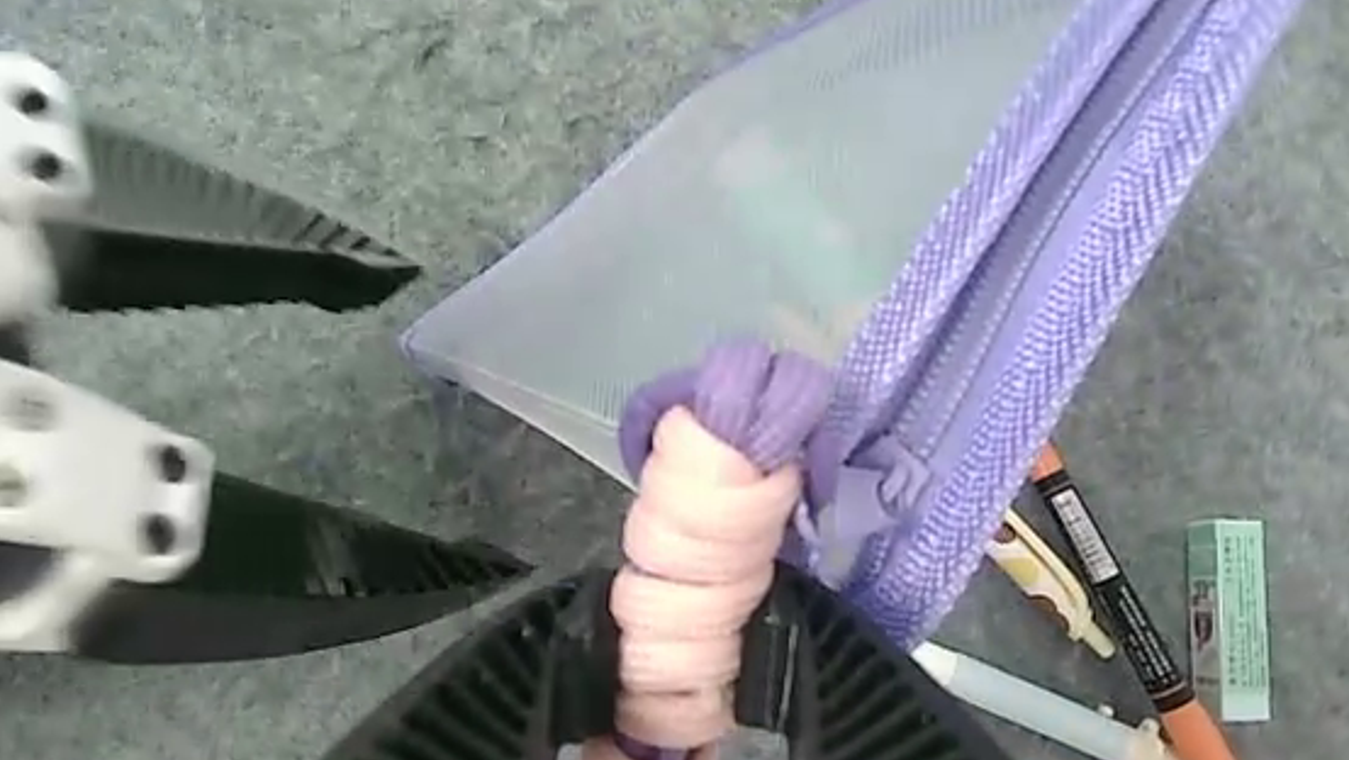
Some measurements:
Q1. Which vertical direction in the image is the white pen at <1099, 739> from the green eraser? Answer up or down.
A1. Down

Q2. Using the wrist camera's axes, express the position of the orange-tipped pen at <1121, 627> relative to the white pen at <1099, 739> as left/right, up/down and forward/back distances. Measure in centimeters. A rough figure will do.
A2. Right: 1 centimetre; up: 3 centimetres; forward: 0 centimetres

Q3. Toward which side of the image, left or right, must the green eraser move to be horizontally centred?
A3. Left

